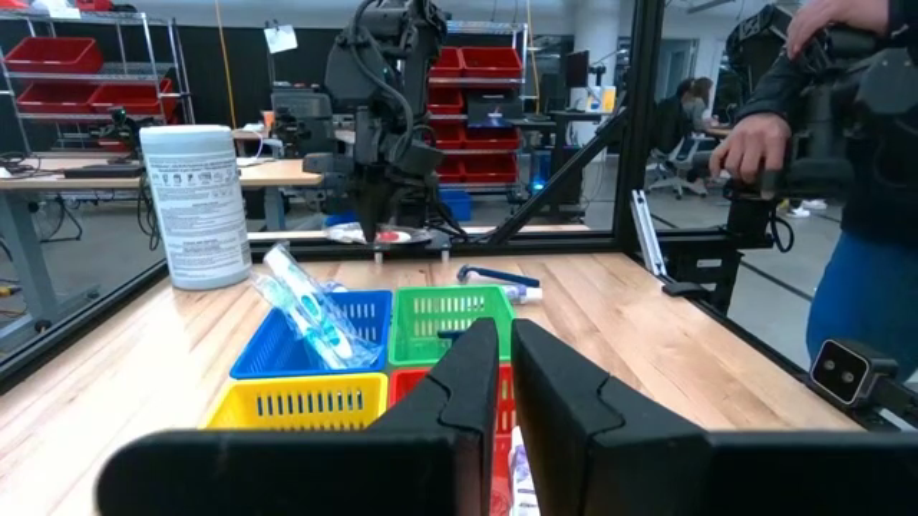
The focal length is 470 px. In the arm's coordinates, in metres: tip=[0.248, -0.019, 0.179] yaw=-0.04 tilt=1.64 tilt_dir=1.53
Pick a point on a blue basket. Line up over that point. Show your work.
Blue basket: at (276, 357)
Where the gripper would land: below the picture
Error right in the picture: about -0.168 m
Error up in the picture: about 0.256 m
Picture right, in the arm's axes = (cos(yaw), sin(yaw)) = (cos(-0.04), sin(-0.04)) = (0.999, -0.040)
Picture up, in the arm's axes = (-sin(yaw), cos(yaw)) = (0.040, 0.999)
Move = error right * picture right + error up * picture up = -0.168 * (0.999, -0.040) + 0.256 * (0.040, 0.999) = (-0.158, 0.262) m
Target = tip + move = (0.248, -0.019) + (-0.158, 0.262) = (0.090, 0.243) m
Length of the move = sqrt((-0.158)^2 + 0.262^2) = 0.306 m
Lined up to begin with (within 0.02 m)? 0.306 >= 0.02, so no
